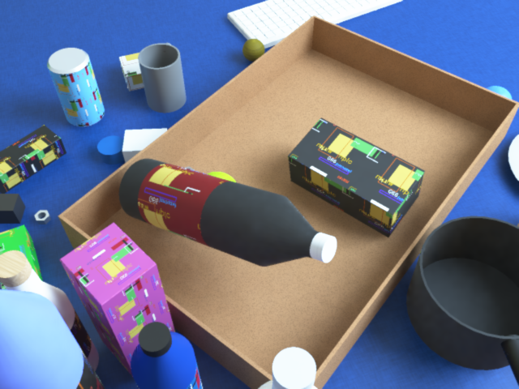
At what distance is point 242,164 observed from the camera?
2.976ft

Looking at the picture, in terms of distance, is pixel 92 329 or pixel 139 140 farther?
pixel 139 140

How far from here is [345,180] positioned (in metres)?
0.793

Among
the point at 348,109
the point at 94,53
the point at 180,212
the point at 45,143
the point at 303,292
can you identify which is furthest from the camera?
the point at 94,53

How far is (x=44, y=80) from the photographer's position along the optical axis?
3.441 feet

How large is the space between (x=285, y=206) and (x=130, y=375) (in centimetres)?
28.7

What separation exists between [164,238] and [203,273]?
0.278ft

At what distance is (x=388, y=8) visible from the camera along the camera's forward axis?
119.3 centimetres

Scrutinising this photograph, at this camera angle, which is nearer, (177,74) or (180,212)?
(180,212)

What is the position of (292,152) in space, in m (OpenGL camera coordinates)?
(0.049, 0.062, -0.828)

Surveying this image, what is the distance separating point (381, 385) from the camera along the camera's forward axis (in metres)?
0.681

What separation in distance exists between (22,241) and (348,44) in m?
0.654

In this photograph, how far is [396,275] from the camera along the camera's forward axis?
723 millimetres

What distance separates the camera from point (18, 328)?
441 millimetres

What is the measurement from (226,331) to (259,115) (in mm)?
410

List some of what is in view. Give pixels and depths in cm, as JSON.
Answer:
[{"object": "bottle", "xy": [221, 214], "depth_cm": 65.6}]

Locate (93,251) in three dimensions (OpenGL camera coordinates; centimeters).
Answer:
(-17.0, -5.9, -57.3)

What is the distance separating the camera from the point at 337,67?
1063 mm
